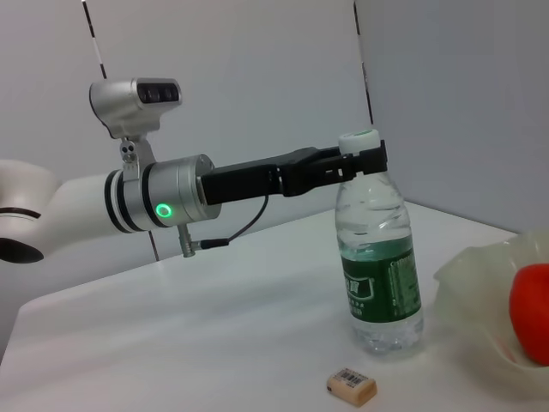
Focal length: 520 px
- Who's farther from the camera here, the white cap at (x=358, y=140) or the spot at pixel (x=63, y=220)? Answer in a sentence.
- The spot at pixel (x=63, y=220) is the farther one.
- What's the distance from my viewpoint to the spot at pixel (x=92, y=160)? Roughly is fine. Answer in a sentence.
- It's 768 mm away.
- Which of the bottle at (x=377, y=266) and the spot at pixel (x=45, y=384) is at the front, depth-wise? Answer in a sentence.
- The bottle at (x=377, y=266) is closer to the camera.
